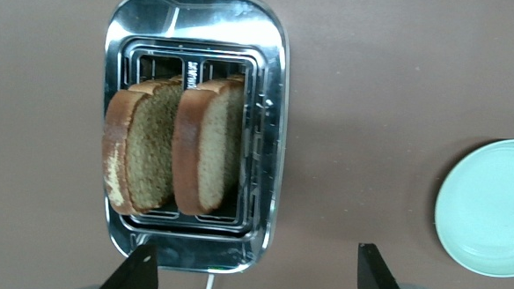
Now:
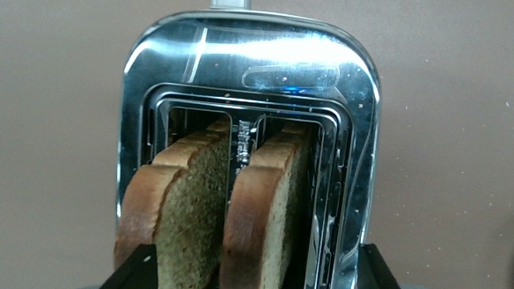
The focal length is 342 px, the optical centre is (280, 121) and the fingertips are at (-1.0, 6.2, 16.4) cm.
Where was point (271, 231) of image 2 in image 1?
[209, 131]
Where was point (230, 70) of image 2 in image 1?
[181, 27]
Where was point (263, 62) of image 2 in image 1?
[203, 21]
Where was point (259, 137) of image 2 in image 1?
[204, 76]
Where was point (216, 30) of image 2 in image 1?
out of view
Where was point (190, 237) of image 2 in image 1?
[156, 148]
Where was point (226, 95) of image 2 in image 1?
[179, 46]
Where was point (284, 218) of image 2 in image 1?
[224, 134]
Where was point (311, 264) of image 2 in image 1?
[243, 168]
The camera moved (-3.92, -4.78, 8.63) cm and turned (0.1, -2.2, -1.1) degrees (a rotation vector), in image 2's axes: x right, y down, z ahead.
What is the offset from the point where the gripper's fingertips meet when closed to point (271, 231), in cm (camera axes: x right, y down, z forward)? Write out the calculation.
Same point in image 1: (209, 131)
Lens distortion: small
Corrected for the turn = (209, 131) rotated by (-0.1, 2.2, 1.1) degrees = (222, 130)
Shift in y = 130 − 231 = -101 px
Pixels from centre = 130 − 121 = 9 px
Depth = (focal length × move down − pixels from centre × move ahead) / shift = (342 × (-4.78) − 9 × 8.63) / (-101) = (-1634.76 − 77.67) / (-101) = -1712.43 / (-101) = 17.0 cm
Right of the camera = (x − centre x) × depth / focal length = (271 − 280) × 17.0 / 342 = -0.4 cm
Down from the camera = (y − centre y) × depth / focal length = (231 − 121) × 17.0 / 342 = 5.5 cm
Offset = (right, down, depth) − fingertips = (-0.4, 5.5, 17.0) − (-1.0, 6.2, 16.4) = (0.6, -0.7, 0.6) cm
Between the fingers? maybe
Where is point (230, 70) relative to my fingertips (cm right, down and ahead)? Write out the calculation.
Same point in image 1: (181, 27)
Lens distortion: small
Corrected for the turn = (181, 27) rotated by (-0.1, 2.2, 1.1) degrees = (197, 27)
Shift in y = 27 − 70 = -43 px
Pixels from centre = 27 − 121 = -94 px
Depth = (focal length × move down − pixels from centre × move ahead) / shift = (342 × (-4.78) − (-94) × 8.63) / (-43) = (-1634.76 − (-811.22)) / (-43) = -823.54 / (-43) = 19.2 cm
Right of the camera = (x − centre x) × depth / focal length = (230 − 280) × 19.2 / 342 = -2.8 cm
Down from the camera = (y − centre y) × depth / focal length = (70 − 121) × 19.2 / 342 = -2.9 cm
Offset = (right, down, depth) − fingertips = (-2.8, -2.9, 19.2) − (-1.0, 6.2, 16.4) = (-1.8, -9.1, 2.8) cm
Between the fingers? no
